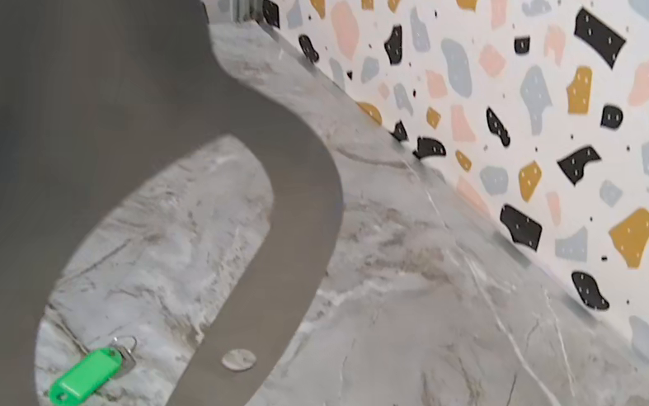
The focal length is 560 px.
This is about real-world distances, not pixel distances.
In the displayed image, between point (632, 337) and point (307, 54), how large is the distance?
0.559 meters

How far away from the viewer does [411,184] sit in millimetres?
616

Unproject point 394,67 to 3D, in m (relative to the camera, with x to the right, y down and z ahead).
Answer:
(0.090, -0.147, 0.694)

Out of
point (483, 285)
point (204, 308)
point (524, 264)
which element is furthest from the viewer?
point (524, 264)

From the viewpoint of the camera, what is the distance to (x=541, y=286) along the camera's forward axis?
1.696 ft

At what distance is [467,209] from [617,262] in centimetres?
17.6

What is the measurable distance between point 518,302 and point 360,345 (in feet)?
0.545

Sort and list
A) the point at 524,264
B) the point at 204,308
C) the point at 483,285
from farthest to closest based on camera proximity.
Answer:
1. the point at 524,264
2. the point at 483,285
3. the point at 204,308

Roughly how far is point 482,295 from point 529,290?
54mm

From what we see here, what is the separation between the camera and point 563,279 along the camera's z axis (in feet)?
1.797

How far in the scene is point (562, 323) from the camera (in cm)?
48.2

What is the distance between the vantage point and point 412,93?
0.678 m

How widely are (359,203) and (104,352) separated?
0.273m

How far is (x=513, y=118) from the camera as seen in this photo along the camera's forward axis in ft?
1.855

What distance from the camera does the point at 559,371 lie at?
1.434ft

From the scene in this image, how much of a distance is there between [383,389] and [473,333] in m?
0.103

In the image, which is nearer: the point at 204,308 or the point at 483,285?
the point at 204,308

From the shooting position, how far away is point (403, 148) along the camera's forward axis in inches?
27.43

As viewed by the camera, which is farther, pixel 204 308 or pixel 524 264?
pixel 524 264

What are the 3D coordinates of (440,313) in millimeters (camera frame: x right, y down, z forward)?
(104, 92, 474)

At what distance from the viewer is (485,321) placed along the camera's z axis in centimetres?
47.3

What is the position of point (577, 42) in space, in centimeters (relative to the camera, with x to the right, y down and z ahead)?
(22.8, -13.3, 49.2)
